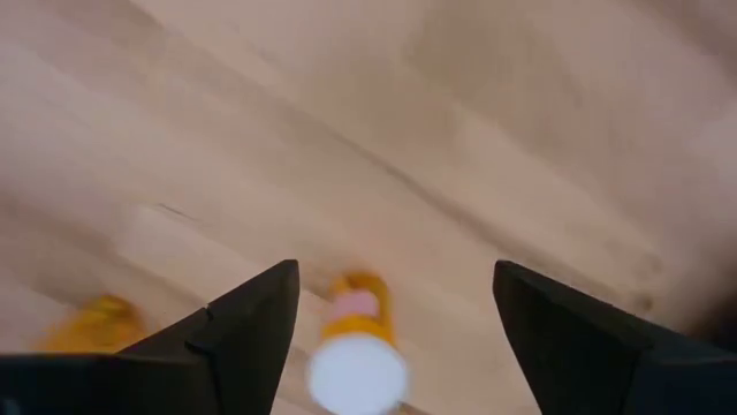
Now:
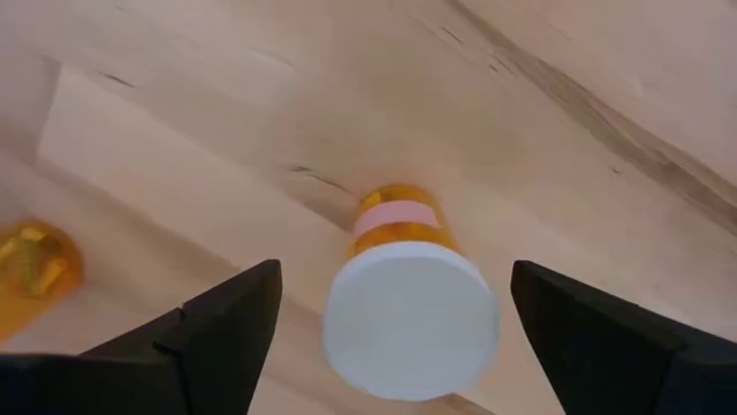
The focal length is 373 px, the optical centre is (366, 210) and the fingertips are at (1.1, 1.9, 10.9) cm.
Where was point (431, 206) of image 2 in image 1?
[378, 296]
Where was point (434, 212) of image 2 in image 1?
[379, 302]
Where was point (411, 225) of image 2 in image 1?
[363, 316]
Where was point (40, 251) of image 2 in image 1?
[114, 316]
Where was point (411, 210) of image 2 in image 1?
[365, 302]
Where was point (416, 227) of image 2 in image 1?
[365, 318]
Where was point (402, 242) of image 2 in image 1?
[355, 332]
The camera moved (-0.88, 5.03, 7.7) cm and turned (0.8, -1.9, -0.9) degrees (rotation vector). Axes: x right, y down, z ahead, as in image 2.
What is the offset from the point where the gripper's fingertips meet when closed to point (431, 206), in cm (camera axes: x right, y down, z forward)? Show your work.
In image 1: (378, 296)
Lens distortion: small
Without the rotation = (378, 296) rotated by (-0.8, 1.9, 0.9) degrees = (389, 302)
Parallax in y = 302 − 206 = 96 px
Pixels from centre = 302 − 210 = 92 px
Depth = (focal length × move down − pixels from centre × move ahead) / parallax = (373 × 5.03 − 92 × 7.7) / 96 = (1876.19 − 708.4) / 96 = 1167.79 / 96 = 12.2 cm
Right of the camera = (x − centre x) × depth / focal length = (431 − 366) × 12.2 / 373 = 2.1 cm
Down from the camera = (y − centre y) × depth / focal length = (206 − 210) × 12.2 / 373 = -0.1 cm
From the fingertips = (right, down, depth) − fingertips = (2.1, -0.1, 12.2) − (1.1, 1.9, 10.9) = (1.0, -2.0, 1.3) cm
Would closing now pinch that exact spot? no
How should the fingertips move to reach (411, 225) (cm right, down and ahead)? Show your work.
In image 1: (363, 316)
Lens distortion: small
Without the rotation = (363, 316) rotated by (-0.8, 1.9, 0.9) degrees = (374, 322)
Parallax in y = 322 − 225 = 97 px
Pixels from centre = 322 − 210 = 112 px
Depth = (focal length × move down − pixels from centre × move ahead) / parallax = (373 × 5.03 − 112 × 7.7) / 97 = (1876.19 − 862.4) / 97 = 1013.79 / 97 = 10.5 cm
Right of the camera = (x − centre x) × depth / focal length = (411 − 366) × 10.5 / 373 = 1.3 cm
Down from the camera = (y − centre y) × depth / focal length = (225 − 210) × 10.5 / 373 = 0.4 cm
From the fingertips = (right, down, depth) − fingertips = (1.3, 0.4, 10.5) − (1.1, 1.9, 10.9) = (0.2, -1.5, -0.4) cm
Would closing now pinch that exact spot? maybe
